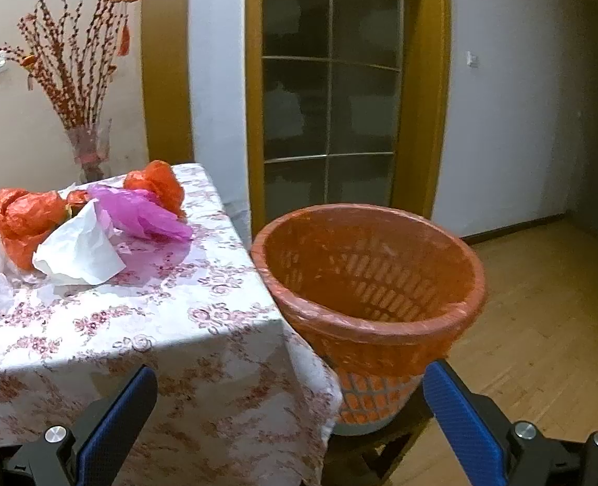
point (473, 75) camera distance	1459 millimetres
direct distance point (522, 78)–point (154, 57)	2228 millimetres
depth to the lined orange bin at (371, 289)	534 millimetres
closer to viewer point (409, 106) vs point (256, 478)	Point (256, 478)
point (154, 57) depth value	872 millimetres
